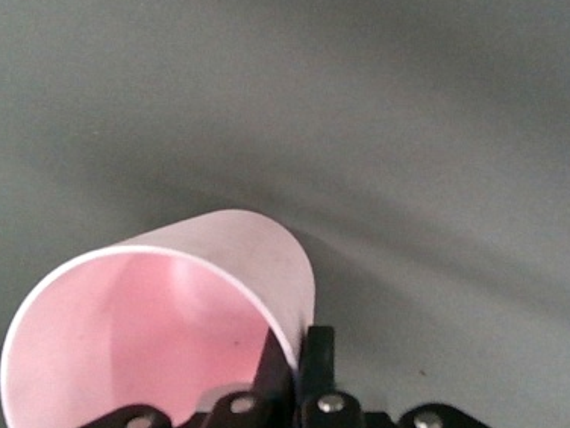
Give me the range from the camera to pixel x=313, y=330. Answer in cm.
16 centimeters

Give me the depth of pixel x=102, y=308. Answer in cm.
18 centimeters

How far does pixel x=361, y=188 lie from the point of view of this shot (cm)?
22 centimeters

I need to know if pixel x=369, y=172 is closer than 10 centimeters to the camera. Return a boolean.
false

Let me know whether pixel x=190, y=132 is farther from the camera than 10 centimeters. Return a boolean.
true

